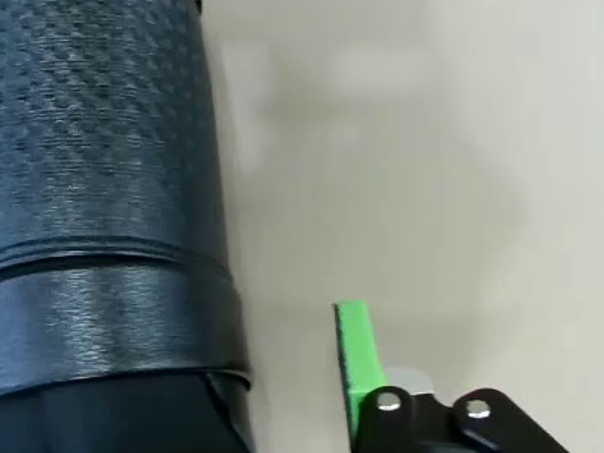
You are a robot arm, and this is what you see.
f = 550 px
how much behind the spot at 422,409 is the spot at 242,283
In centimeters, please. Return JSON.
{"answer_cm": 8.0}
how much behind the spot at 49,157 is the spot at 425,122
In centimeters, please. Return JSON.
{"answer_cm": 7.7}
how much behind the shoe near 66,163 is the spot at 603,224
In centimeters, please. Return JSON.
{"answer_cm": 9.8}
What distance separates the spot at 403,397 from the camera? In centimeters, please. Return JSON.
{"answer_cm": 11.1}
